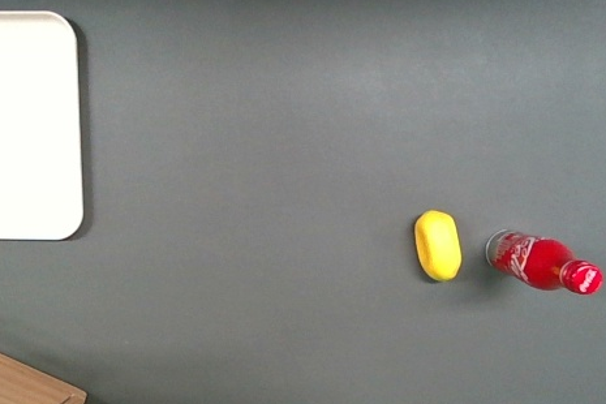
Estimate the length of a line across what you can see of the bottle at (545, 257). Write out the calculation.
True span ≈ 4.9 cm
Opposite edges: (539, 288), (549, 239)
Apparent span = √((549 − 539)² + (288 − 239)²) = 50 px
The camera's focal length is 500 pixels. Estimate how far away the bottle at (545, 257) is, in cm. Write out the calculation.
Depth = focal length × true span ÷ apparent span = 500 × 4.9 ÷ 50 = 49.0 cm
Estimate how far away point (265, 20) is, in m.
0.569
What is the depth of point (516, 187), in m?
0.586
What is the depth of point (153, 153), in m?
0.589
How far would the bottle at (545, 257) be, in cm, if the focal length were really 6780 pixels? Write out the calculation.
Depth = focal length × true span ÷ apparent span = 6780 × 4.9 ÷ 50 = 664.4 cm
